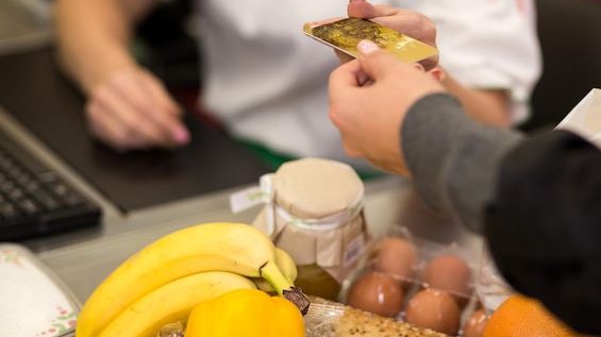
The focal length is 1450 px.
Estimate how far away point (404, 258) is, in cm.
107.4
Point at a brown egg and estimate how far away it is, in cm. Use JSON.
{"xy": [434, 312], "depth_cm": 101.9}
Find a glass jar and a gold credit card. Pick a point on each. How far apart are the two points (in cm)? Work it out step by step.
Glass jar: pixel (317, 221), depth ≈ 101.4 cm
Gold credit card: pixel (369, 32), depth ≈ 95.9 cm
Difference in the image plane ≈ 13.4 cm
Depth difference = 101.4 − 95.9 = 5.5 cm
Distance = √(difference in the image plane² + depth difference²) = √(13.4² + 5.5²) = 14.5 cm
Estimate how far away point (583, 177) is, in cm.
78.2
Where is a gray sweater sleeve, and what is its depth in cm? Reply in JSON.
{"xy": [453, 156], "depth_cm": 82.5}
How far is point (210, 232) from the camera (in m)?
0.993
